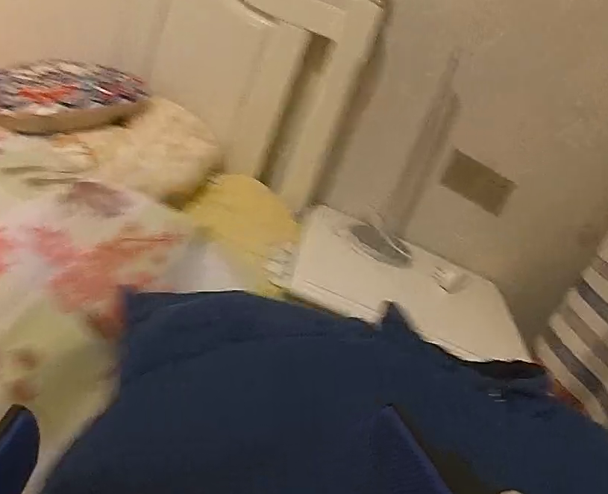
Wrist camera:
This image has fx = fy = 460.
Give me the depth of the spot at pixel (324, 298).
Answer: around 72.4 centimeters
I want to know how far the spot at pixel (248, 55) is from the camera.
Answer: around 91.4 centimeters
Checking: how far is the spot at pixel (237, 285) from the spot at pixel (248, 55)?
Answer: around 70.3 centimeters
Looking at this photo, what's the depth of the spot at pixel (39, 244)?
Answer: around 24.1 centimeters
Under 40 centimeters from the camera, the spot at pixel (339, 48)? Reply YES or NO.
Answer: NO
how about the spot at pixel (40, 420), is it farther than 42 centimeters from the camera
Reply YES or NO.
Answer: NO
